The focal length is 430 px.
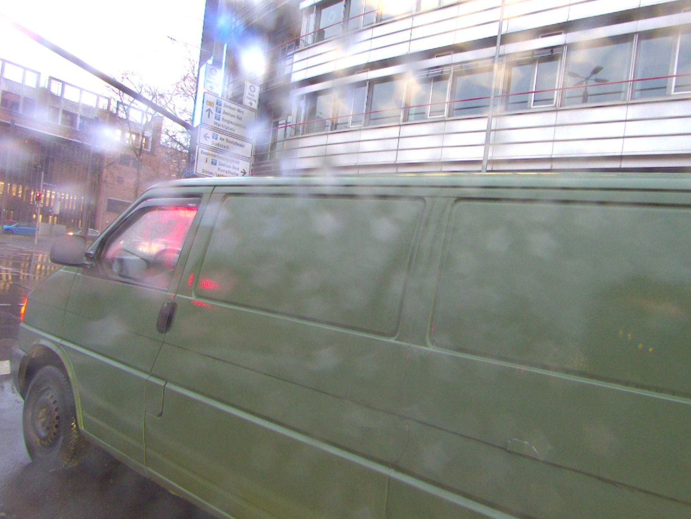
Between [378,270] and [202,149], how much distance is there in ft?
51.1

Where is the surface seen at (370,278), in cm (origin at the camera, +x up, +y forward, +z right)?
(-6, 149, 9)

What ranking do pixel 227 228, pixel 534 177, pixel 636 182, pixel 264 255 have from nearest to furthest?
pixel 636 182
pixel 534 177
pixel 264 255
pixel 227 228

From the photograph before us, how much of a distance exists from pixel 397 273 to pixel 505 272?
0.46m

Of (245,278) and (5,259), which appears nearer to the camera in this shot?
(245,278)

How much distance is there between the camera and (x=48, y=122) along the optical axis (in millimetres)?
58737

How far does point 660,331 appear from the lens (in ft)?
3.71

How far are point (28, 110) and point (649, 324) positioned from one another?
74.8 meters

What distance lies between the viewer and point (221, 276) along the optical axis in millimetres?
2037

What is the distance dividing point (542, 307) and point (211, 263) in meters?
1.51

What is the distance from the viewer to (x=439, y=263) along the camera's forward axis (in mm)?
1373

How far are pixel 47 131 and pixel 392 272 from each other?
7085 centimetres

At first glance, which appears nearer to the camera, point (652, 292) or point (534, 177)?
point (652, 292)

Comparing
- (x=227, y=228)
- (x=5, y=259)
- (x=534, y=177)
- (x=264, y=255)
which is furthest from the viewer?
(x=5, y=259)

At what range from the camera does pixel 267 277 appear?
180 cm

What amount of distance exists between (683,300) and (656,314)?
0.11 m

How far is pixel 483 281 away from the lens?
1.27 meters

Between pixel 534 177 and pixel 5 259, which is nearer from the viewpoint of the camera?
pixel 534 177

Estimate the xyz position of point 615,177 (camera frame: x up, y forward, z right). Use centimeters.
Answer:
(25, 131, 85)

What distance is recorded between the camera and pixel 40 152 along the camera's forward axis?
2196 inches

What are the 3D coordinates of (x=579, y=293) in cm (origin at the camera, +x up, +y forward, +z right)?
(-9, 113, 64)

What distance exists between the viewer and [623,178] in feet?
4.24

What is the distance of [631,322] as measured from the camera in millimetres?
1051
